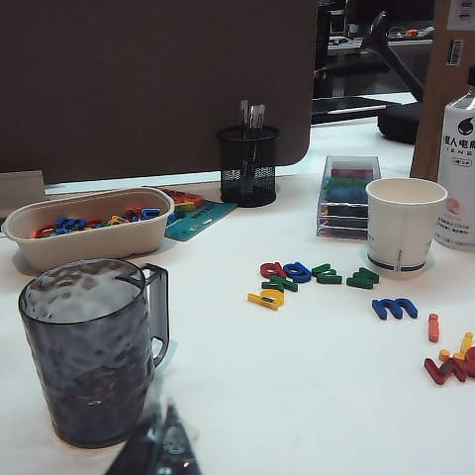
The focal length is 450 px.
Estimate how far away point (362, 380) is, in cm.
32.8
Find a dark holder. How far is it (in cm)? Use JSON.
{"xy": [248, 168], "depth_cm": 63.0}
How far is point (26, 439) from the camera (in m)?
0.29
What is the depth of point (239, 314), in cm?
40.8
